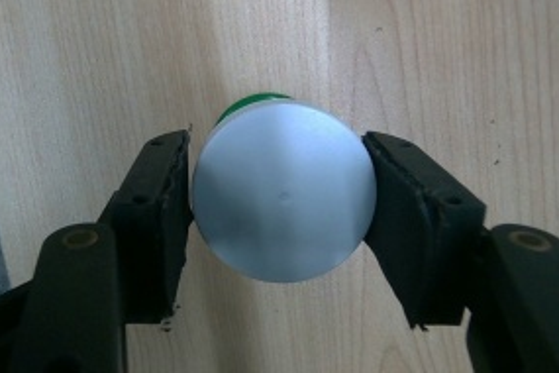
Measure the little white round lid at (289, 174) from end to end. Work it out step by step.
Real span ≈ 3.8 cm
Edge pixels: (255, 278), (312, 107)
Span in pixels = √((312 − 255)² + (278 − 107)²) = 180 px
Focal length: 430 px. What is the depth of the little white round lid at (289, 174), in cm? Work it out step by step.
Depth = focal length × real span ÷ span in pixels = 430 × 3.8 ÷ 180 = 9.1 cm
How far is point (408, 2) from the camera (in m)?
0.136
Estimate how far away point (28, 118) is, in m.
0.142
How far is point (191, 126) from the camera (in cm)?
14.2
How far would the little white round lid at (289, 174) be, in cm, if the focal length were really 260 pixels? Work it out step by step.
Depth = focal length × real span ÷ span in pixels = 260 × 3.8 ÷ 180 = 5.5 cm
